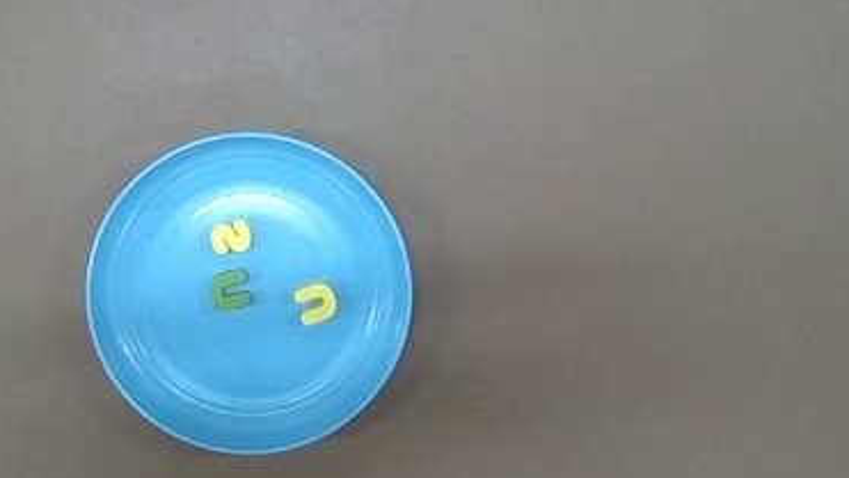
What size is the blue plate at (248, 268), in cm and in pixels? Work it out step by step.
True size ~ 19.8 cm
Edge pixels: (88, 292), (410, 292)
Apparent size = 410 - 88 = 322 px
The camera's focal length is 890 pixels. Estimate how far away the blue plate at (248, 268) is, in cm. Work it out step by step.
Depth = focal length * true size / apparent size = 890 * 19.8 / 322 = 54.7 cm
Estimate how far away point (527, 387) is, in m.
0.57
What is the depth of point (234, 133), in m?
0.53
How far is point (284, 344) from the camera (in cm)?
56.0
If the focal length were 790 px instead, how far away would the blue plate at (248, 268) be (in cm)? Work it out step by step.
Depth = focal length * true size / apparent size = 790 * 19.8 / 322 = 48.6 cm
